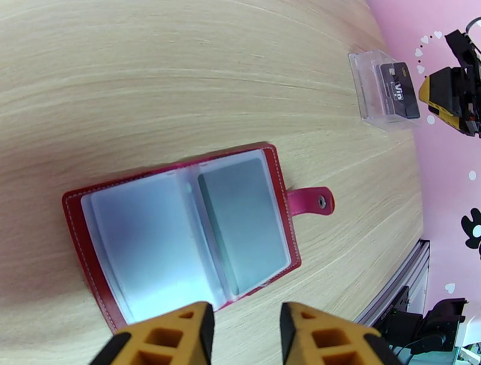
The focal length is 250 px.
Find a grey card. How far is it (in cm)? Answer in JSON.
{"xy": [243, 224], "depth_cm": 17.2}
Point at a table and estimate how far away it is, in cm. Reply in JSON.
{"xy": [180, 72], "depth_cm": 16.1}
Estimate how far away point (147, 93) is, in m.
0.147
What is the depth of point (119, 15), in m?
0.132
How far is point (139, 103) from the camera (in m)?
0.144
